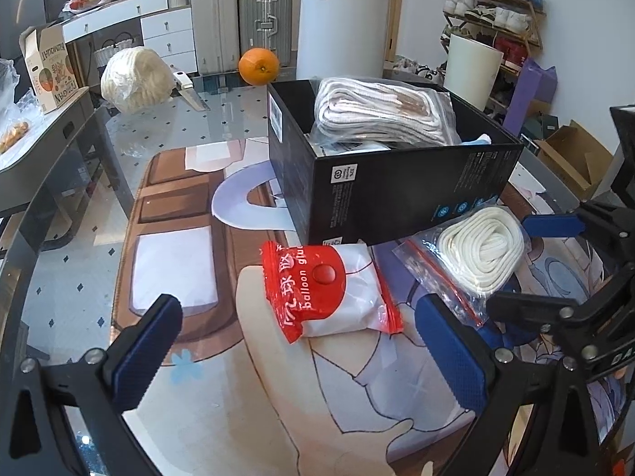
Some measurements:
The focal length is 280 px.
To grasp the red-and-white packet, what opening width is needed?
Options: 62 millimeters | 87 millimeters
62 millimeters

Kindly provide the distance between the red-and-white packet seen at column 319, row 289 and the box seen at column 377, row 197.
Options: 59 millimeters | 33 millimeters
59 millimeters

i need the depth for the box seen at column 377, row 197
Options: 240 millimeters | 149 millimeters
149 millimeters

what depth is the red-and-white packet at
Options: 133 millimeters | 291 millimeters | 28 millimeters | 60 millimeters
133 millimeters

